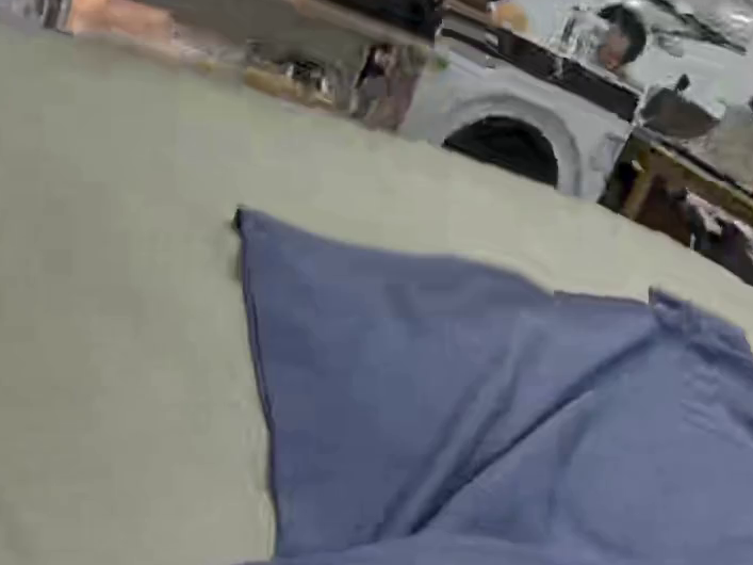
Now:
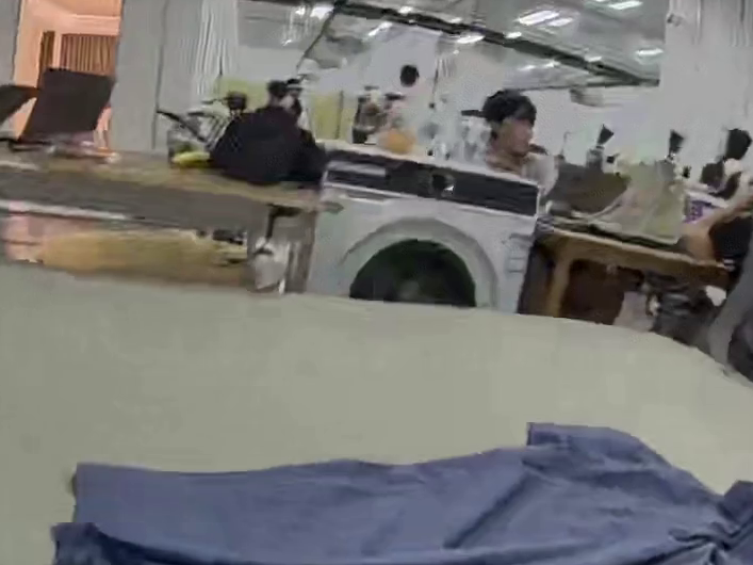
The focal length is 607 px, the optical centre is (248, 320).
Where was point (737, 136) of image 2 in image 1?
out of view
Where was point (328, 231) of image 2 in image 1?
[430, 86]
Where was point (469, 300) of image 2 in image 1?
[553, 184]
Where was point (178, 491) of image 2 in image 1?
[343, 255]
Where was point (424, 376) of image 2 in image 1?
[536, 230]
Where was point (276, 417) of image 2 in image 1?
[413, 222]
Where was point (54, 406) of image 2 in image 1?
[193, 162]
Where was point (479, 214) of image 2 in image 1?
[580, 106]
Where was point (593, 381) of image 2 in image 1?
[679, 284]
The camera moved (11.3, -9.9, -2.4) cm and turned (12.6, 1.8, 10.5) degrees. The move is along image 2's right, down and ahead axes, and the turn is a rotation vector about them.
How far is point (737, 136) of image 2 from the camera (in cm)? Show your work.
Match in image 1: out of view, so can't triangulate
Depth ≈ 340.3 cm
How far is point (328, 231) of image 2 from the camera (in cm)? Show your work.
Match in image 1: (430, 86)
Lens distortion: too large to triangulate
Depth ≈ 149.2 cm
